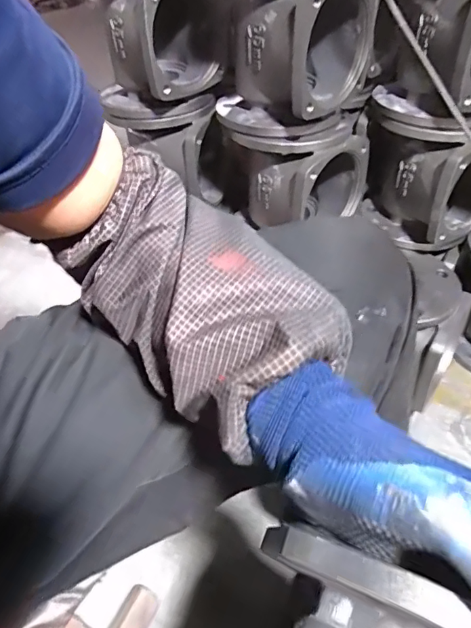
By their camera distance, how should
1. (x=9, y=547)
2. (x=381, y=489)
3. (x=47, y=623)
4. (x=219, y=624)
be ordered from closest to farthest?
(x=381, y=489) → (x=9, y=547) → (x=47, y=623) → (x=219, y=624)

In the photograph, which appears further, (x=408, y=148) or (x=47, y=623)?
(x=408, y=148)

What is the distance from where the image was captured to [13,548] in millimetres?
316

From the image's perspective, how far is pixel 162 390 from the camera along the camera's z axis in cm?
30.3

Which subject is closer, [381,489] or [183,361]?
[381,489]

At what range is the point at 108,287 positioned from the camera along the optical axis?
29.4 centimetres

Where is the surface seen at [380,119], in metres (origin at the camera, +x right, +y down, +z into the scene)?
(0.215, -0.289, 0.682)

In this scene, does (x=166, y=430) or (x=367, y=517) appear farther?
(x=166, y=430)

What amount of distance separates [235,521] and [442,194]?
1.738 feet

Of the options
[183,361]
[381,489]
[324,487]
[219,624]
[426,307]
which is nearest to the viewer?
[381,489]

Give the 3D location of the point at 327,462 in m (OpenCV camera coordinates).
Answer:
(0.040, 0.063, 0.213)

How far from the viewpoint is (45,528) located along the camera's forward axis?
1.067 ft

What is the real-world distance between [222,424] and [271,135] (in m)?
0.483

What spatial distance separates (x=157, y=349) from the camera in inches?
11.60

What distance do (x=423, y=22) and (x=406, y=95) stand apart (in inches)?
4.50

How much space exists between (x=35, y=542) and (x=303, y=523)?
15.57 inches

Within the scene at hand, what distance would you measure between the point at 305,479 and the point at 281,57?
20.39 inches

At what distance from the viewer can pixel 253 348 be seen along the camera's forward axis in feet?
0.814

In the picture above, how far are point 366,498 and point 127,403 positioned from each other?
0.182 metres

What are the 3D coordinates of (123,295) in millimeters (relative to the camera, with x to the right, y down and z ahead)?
(-68, -12, 292)

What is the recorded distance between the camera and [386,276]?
316mm

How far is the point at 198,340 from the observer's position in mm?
255

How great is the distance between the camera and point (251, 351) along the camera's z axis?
0.249 meters
